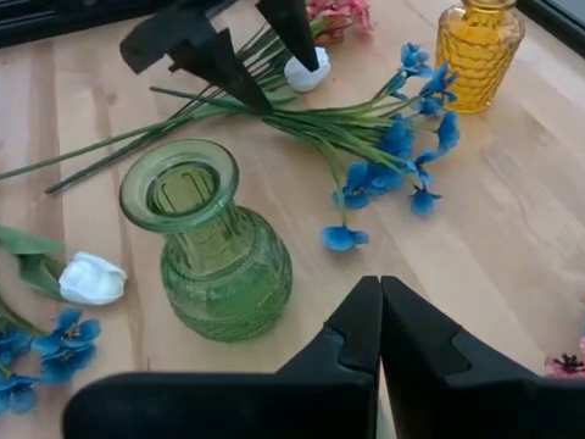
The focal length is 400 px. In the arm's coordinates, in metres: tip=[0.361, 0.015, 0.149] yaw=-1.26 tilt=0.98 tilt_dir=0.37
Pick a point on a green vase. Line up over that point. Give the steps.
Green vase: pixel (210, 245)
Spot straight below the gripper: (384, 403)
Offset right in the picture ≈ -0.078 m
Offset up in the picture ≈ 0.049 m
Picture right, in the arm's axes = (cos(yaw), sin(yaw)) = (cos(-1.26), sin(-1.26)) = (0.306, -0.952)
Picture up, in the arm's axes = (-sin(yaw), cos(yaw)) = (0.952, 0.306)
Move = offset right * picture right + offset up * picture up = -0.078 * (0.306, -0.952) + 0.049 * (0.952, 0.306) = (0.023, 0.089) m
New position = tip + move = (0.361, 0.015) + (0.023, 0.089) = (0.384, 0.104) m
Distance to move = sqrt(0.023^2 + 0.089^2) = 0.092 m
Lined up already (within 0.02 m)? 0.092 >= 0.02, so no
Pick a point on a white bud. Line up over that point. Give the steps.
White bud: pixel (306, 74)
Spot straight below the gripper: (384, 403)
Offset right in the picture ≈ -0.059 m
Offset up in the picture ≈ 0.292 m
Picture right, in the arm's axes = (cos(yaw), sin(yaw)) = (cos(-1.26), sin(-1.26)) = (0.306, -0.952)
Picture up, in the arm's axes = (-sin(yaw), cos(yaw)) = (0.952, 0.306)
Move = offset right * picture right + offset up * picture up = -0.059 * (0.306, -0.952) + 0.292 * (0.952, 0.306) = (0.260, 0.146) m
New position = tip + move = (0.361, 0.015) + (0.260, 0.146) = (0.621, 0.161) m
Distance to move = sqrt(0.260^2 + 0.146^2) = 0.298 m
Lined up already (within 0.02 m)? 0.298 >= 0.02, so no
